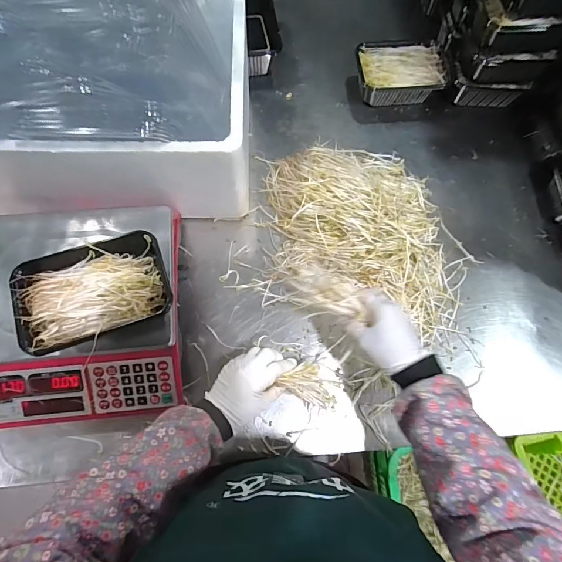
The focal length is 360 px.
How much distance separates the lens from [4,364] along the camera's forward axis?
1.688 feet

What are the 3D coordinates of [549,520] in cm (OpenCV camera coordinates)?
(25.1, 22.4, 33.8)

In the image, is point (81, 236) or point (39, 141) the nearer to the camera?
point (39, 141)

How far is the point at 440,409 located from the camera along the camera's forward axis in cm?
39.0

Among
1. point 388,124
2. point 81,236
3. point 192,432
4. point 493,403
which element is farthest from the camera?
point 388,124

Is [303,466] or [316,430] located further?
[316,430]

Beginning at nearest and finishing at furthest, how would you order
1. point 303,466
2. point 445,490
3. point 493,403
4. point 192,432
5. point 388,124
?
point 445,490 < point 192,432 < point 303,466 < point 493,403 < point 388,124

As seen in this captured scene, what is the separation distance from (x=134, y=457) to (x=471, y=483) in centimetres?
35.3

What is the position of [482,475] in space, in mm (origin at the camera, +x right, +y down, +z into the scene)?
(199, 192, 357)

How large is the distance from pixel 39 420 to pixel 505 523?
23.53 inches

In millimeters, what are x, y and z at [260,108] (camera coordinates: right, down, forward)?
(-43, -365, 765)

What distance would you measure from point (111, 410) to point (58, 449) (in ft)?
0.339

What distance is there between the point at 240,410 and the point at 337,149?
1.714 ft

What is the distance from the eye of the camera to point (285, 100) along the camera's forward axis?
769 mm

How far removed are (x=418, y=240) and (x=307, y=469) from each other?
1.424 ft

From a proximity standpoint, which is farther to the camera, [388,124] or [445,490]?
[388,124]

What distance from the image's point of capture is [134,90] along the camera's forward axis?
0.492 m

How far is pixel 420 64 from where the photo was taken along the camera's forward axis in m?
0.730

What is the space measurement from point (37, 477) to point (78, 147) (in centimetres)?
48.6

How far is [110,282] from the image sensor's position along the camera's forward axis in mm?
453

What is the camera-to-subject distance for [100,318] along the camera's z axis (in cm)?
45.8

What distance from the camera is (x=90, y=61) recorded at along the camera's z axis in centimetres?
48.1

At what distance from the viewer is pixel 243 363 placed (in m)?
0.488
